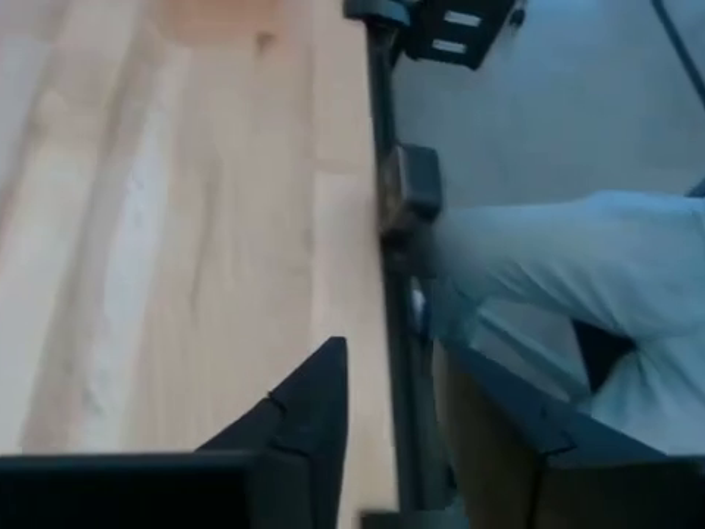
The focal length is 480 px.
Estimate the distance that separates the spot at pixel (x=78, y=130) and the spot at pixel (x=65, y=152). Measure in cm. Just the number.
1.9

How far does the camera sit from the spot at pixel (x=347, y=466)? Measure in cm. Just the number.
25.1

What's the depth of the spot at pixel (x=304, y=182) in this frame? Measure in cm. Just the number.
32.9

